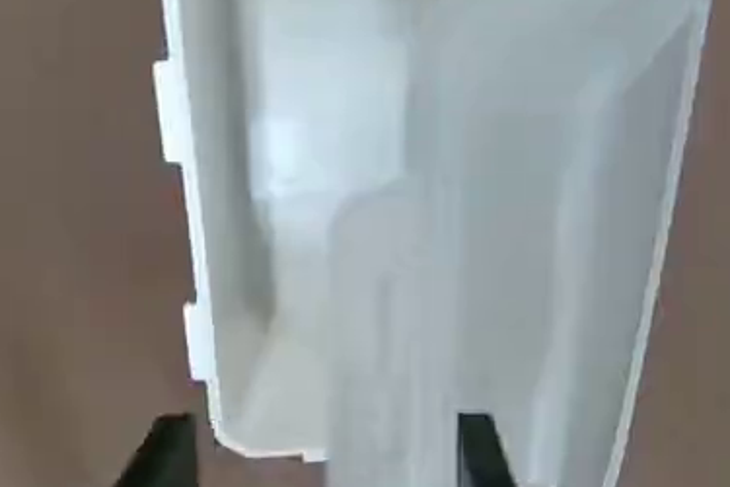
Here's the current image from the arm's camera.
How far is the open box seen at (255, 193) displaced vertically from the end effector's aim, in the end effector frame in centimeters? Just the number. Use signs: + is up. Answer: +2.1
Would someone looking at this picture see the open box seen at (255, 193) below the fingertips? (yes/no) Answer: no
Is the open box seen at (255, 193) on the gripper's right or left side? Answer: left
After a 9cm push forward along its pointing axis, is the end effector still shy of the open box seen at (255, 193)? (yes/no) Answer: yes
